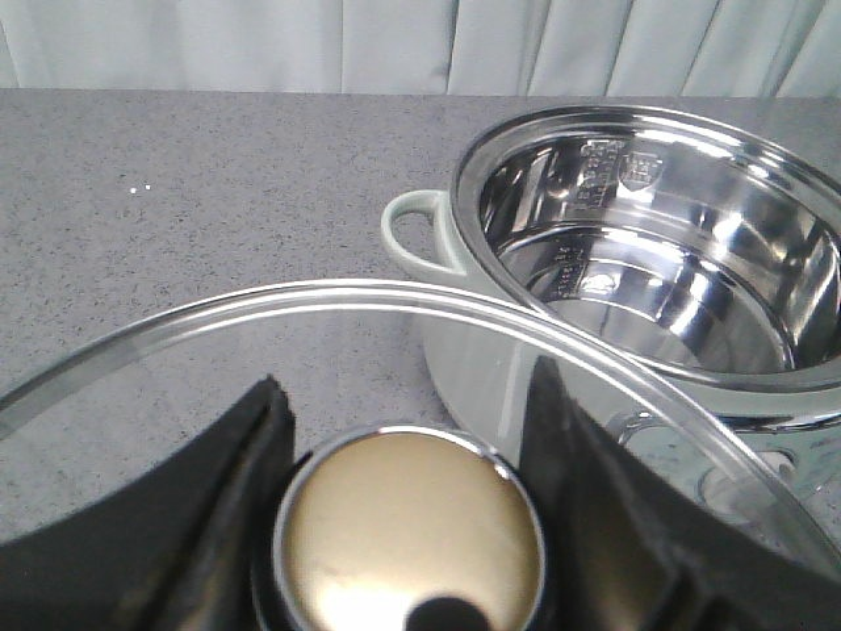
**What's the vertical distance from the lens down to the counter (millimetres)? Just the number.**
324

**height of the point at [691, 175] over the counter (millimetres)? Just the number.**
108

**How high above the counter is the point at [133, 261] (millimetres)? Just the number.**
0

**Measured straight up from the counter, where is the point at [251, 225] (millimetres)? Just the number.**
0

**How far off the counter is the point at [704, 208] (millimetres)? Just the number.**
91

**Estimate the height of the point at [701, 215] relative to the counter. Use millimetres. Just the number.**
87

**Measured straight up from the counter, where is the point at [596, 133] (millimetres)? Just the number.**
126

